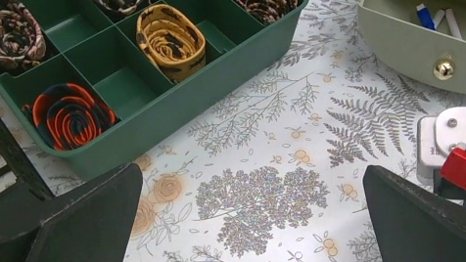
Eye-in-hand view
Operator: What is the depth value of the blue-capped marker, in inches? No need to be exact.
Robot: 18
Operator: What side-to-side motion aligns the claw with the blue-capped marker, in inches? No need to be exact. Positive means right.
Robot: 8
